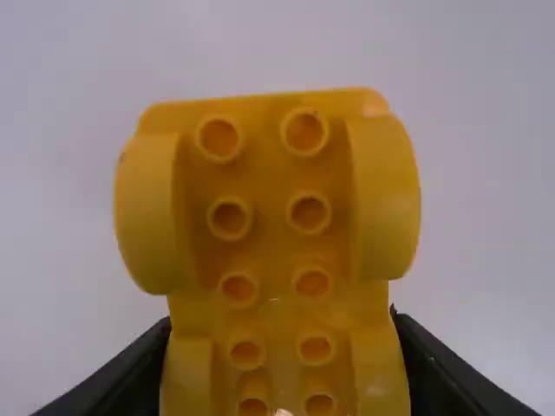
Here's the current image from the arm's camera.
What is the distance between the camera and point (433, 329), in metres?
About 0.177 m
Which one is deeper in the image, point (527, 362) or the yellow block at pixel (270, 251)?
Point (527, 362)
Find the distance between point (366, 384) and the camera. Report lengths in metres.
About 0.069 m
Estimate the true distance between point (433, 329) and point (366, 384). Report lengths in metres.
About 0.127 m
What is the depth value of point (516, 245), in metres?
About 0.174 m
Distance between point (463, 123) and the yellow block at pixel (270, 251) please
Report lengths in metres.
About 0.142 m
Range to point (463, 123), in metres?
About 0.167 m
